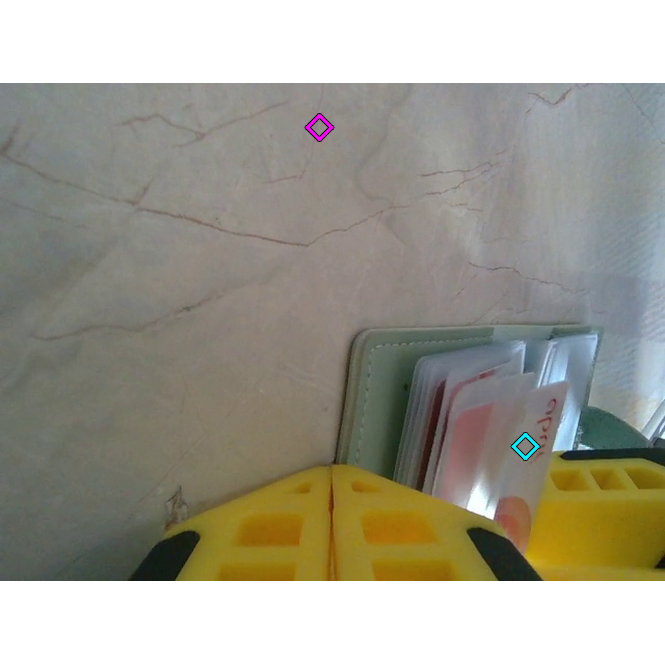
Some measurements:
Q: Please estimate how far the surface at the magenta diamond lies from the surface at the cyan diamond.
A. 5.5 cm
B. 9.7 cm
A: B
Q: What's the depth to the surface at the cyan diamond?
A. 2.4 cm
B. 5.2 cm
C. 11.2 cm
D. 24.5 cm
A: C
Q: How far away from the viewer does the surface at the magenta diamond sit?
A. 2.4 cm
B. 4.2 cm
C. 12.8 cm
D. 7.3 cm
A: D
